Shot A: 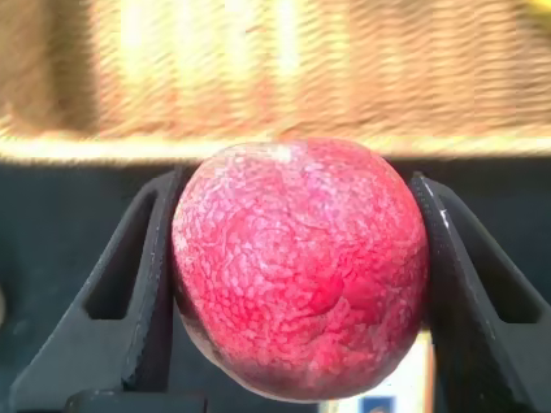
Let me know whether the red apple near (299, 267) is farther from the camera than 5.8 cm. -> Yes
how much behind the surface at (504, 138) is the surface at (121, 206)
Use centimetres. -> 7
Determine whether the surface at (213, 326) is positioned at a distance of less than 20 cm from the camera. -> Yes
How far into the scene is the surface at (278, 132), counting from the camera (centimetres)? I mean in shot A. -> 24
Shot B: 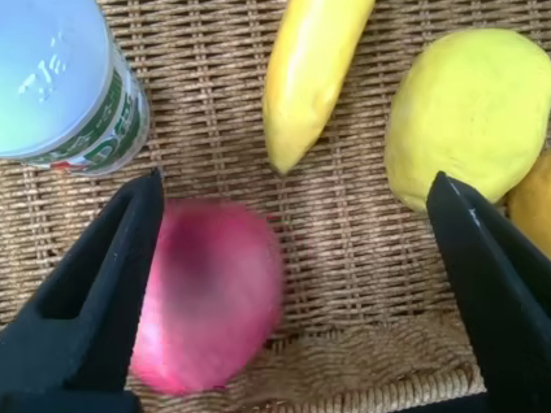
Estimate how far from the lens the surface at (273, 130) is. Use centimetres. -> 18
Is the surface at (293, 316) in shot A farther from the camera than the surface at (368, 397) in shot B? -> No
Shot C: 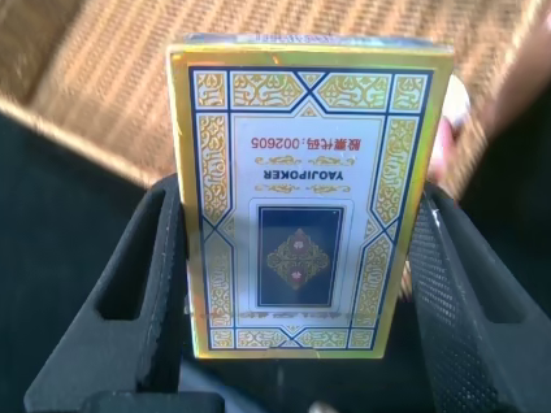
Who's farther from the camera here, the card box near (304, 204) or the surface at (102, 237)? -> surface at (102, 237)
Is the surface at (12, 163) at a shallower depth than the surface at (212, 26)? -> No
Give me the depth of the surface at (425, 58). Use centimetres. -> 10
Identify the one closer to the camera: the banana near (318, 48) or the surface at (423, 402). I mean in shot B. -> surface at (423, 402)
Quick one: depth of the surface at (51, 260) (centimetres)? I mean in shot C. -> 34
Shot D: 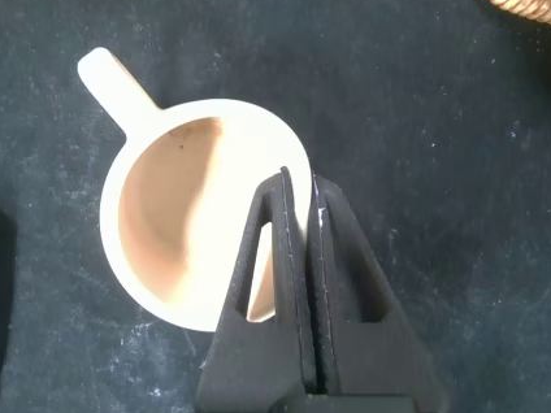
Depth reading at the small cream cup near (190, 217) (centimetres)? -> 13
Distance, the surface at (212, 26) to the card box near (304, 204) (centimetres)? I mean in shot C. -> 26
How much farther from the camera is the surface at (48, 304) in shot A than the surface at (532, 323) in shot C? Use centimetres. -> 16
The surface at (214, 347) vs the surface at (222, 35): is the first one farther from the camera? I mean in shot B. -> No
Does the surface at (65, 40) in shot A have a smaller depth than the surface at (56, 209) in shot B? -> No
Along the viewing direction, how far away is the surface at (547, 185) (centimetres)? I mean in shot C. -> 23
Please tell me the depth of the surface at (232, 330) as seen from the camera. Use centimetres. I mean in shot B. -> 15
